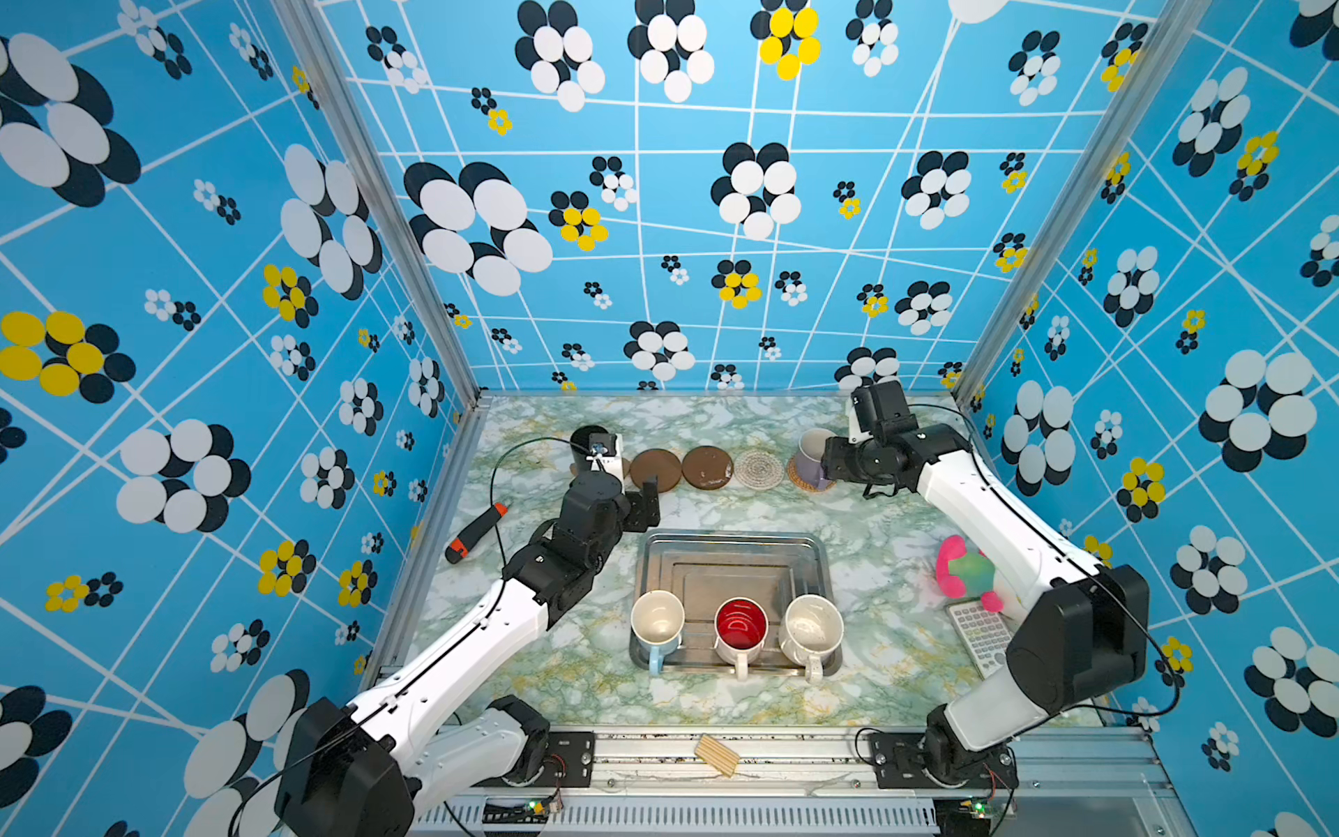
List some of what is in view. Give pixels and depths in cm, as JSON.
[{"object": "scratched brown round coaster", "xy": [706, 467], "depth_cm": 108.4}, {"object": "white mug blue handle", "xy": [659, 616], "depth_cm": 87.1}, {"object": "red inside mug", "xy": [743, 623], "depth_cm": 86.4}, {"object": "white mug", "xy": [812, 628], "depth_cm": 86.5}]
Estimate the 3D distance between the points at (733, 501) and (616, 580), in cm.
27.9
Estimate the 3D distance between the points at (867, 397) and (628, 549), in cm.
52.8
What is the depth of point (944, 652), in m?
0.851
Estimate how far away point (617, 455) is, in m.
0.695
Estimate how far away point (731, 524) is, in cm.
100.9
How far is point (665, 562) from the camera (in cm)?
95.9
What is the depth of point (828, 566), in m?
0.942
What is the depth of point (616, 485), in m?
0.608
